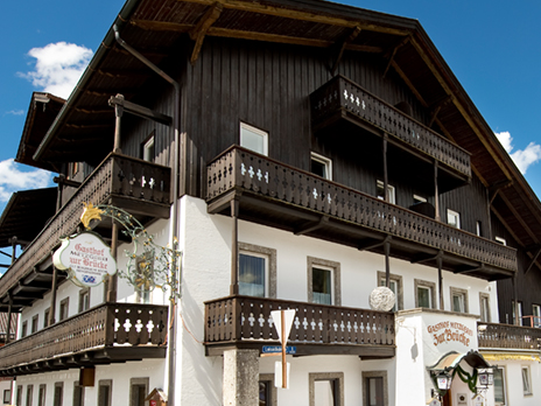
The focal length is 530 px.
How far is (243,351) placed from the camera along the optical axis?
1193 centimetres

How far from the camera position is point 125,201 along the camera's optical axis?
13490 millimetres

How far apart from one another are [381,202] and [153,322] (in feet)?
27.3

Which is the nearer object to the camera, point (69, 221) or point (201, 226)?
point (201, 226)

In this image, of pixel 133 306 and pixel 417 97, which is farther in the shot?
pixel 417 97

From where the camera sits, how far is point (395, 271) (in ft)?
63.4

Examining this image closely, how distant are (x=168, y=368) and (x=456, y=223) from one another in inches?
646

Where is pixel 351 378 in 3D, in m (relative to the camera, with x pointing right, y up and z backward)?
(2.54, -5.51, -16.20)

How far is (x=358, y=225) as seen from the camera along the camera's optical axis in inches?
632

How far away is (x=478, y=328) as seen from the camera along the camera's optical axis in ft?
64.0

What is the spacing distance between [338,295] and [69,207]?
896 cm

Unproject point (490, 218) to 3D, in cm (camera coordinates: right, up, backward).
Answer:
(1132, -81, -2683)

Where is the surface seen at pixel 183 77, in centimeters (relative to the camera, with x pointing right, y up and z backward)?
(-235, 338, -1494)

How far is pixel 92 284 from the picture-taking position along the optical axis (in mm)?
11876

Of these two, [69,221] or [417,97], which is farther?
[417,97]

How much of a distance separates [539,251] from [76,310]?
2408 centimetres

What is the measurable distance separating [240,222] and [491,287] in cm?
1551

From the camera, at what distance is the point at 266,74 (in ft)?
55.4

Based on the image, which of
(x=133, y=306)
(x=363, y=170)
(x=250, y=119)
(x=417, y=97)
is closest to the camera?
(x=133, y=306)

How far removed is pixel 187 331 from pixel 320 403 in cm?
515

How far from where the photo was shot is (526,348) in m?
21.5

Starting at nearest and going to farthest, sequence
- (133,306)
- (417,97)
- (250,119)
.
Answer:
1. (133,306)
2. (250,119)
3. (417,97)

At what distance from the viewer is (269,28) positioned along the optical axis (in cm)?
1655
